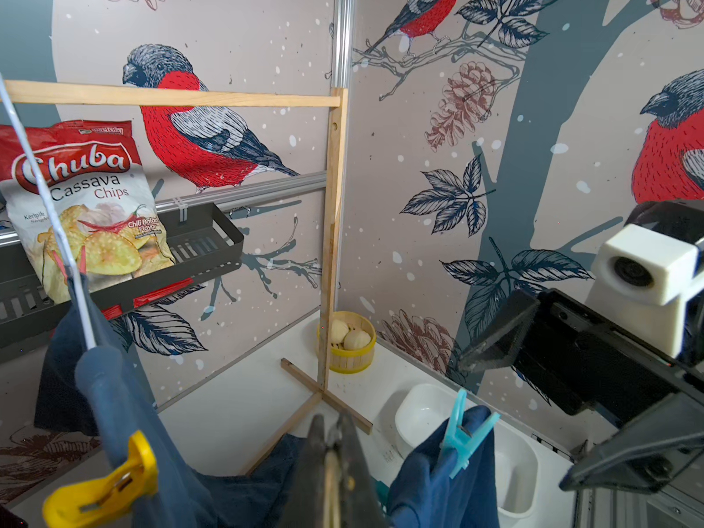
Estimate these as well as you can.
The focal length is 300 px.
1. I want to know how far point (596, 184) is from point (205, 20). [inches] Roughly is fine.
29 in
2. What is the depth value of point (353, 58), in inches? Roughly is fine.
29 in
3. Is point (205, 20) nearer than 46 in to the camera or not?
yes
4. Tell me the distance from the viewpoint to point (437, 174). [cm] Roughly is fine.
71 cm
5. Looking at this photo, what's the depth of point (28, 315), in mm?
302 mm
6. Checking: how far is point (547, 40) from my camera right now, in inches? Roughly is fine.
21 in
